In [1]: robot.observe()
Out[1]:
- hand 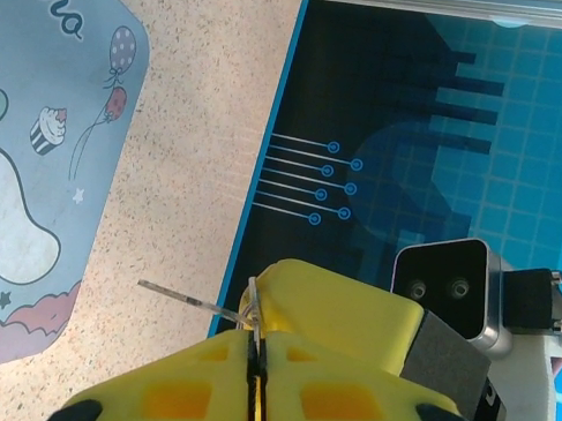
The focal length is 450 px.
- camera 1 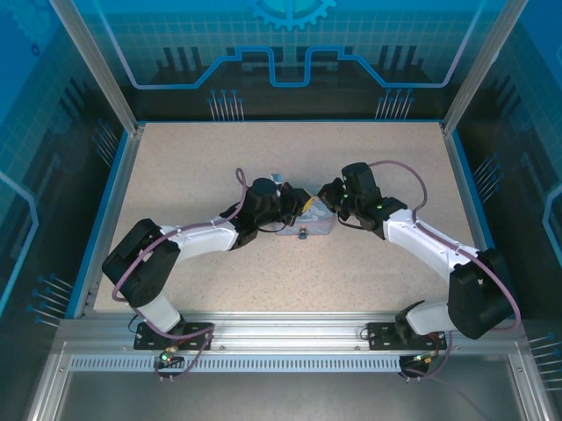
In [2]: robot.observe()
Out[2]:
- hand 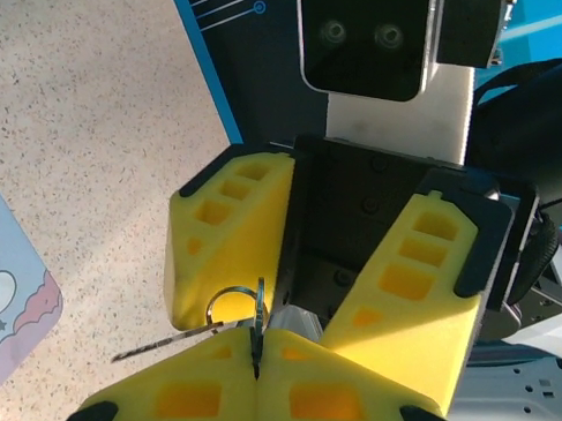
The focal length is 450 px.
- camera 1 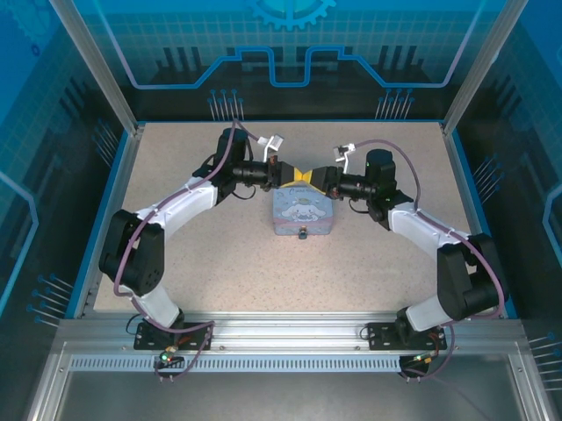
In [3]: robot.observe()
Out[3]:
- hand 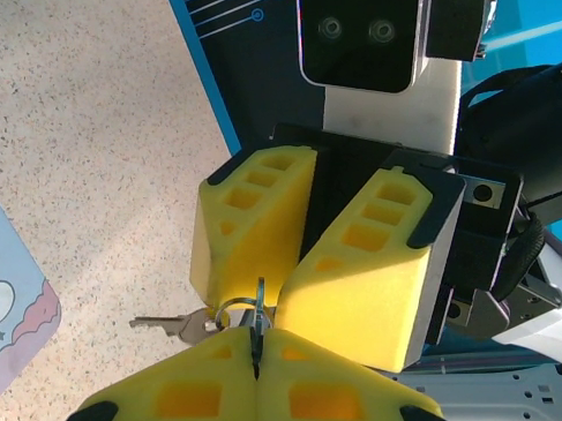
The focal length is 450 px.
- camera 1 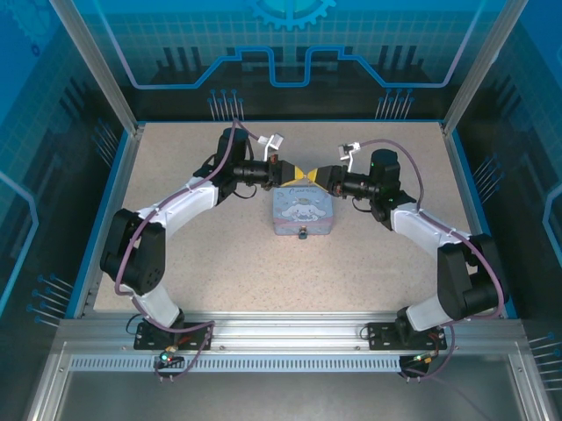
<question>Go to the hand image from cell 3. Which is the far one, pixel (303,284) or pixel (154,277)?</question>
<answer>pixel (154,277)</answer>
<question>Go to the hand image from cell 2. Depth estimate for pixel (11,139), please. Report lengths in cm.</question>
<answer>31.1</answer>
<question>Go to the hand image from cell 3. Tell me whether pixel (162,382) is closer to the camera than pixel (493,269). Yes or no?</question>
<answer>Yes</answer>
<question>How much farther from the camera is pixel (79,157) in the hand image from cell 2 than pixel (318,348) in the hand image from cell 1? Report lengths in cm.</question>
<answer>28.9</answer>
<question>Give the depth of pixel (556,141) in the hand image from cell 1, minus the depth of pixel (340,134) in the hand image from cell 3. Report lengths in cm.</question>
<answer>45.0</answer>
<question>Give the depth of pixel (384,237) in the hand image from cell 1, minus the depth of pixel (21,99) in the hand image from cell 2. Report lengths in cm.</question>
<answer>32.2</answer>
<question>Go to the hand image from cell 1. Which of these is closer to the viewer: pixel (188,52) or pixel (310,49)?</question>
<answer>pixel (188,52)</answer>
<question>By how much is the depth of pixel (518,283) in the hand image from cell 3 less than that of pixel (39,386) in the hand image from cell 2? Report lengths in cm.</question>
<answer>4.7</answer>
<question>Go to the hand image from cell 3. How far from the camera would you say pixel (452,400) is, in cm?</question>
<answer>43.8</answer>
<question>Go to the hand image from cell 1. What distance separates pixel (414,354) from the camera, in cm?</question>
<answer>10.9</answer>
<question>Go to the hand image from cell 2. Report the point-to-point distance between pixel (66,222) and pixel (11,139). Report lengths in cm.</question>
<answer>7.6</answer>
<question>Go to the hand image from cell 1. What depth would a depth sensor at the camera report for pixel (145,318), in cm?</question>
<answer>40.7</answer>
